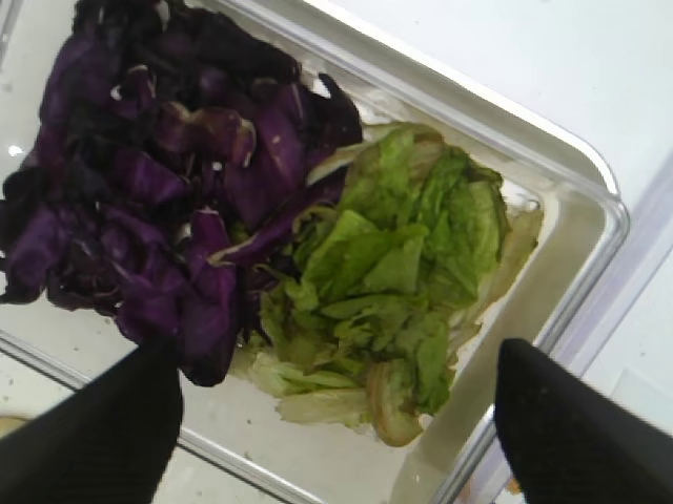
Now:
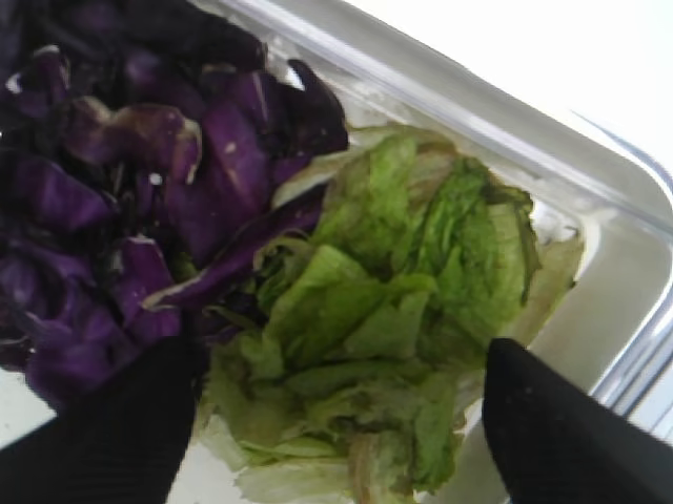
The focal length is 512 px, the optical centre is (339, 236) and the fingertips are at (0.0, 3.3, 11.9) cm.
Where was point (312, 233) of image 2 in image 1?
[337, 203]
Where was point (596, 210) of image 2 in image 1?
[553, 186]
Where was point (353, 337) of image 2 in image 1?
[370, 274]
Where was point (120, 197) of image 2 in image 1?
[191, 180]
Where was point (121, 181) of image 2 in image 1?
[192, 167]
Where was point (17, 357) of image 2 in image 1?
[108, 306]
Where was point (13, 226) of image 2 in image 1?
[113, 199]
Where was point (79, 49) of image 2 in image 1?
[164, 67]
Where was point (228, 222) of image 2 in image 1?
[273, 197]
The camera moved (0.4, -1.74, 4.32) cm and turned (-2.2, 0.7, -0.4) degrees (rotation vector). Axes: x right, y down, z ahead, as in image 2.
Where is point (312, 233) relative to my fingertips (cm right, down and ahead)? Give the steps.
Match in image 1: (337, 203)
Lens distortion: small
Without the rotation = (337, 203) rotated by (2.2, -0.7, 0.4) degrees = (331, 183)
Shift in y = 183 - 233 = -50 px
Pixels from centre = 183 - 236 = -53 px
Depth = (focal length * move down - pixels from centre * move ahead) / shift = (512 * (-1.74) - (-53) * 4.32) / (-50) = (-890.88 - (-228.96)) / (-50) = -661.92 / (-50) = 13.2 cm
Right of the camera = (x - centre x) * depth / focal length = (312 - 339) * 13.2 / 512 = -0.7 cm
Down from the camera = (y - centre y) * depth / focal length = (233 - 236) * 13.2 / 512 = -0.1 cm
Offset = (right, down, depth) - fingertips = (-0.7, -0.1, 13.2) - (0.0, 3.3, 11.9) = (-0.7, -3.4, 1.3) cm
Between the fingers? no
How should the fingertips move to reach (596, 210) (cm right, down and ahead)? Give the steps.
Match in image 1: (553, 186)
Lens distortion: small
Without the rotation = (553, 186) rotated by (2.2, -0.7, 0.4) degrees = (547, 168)
Shift in x = 547 - 596 = -49 px
Pixels from centre = 547 - 339 = 208 px
Depth = (focal length * move right - pixels from centre * move ahead) / shift = (512 * 0.4 - 208 * 4.32) / (-49) = (204.8 - 898.56) / (-49) = -693.76 / (-49) = 14.2 cm
Right of the camera = (x - centre x) * depth / focal length = (596 - 339) * 14.2 / 512 = 7.1 cm
Down from the camera = (y - centre y) * depth / focal length = (210 - 236) * 14.2 / 512 = -0.7 cm
Offset = (right, down, depth) - fingertips = (7.1, -0.7, 14.2) - (0.0, 3.3, 11.9) = (7.1, -4.0, 2.3) cm
Between the fingers? no
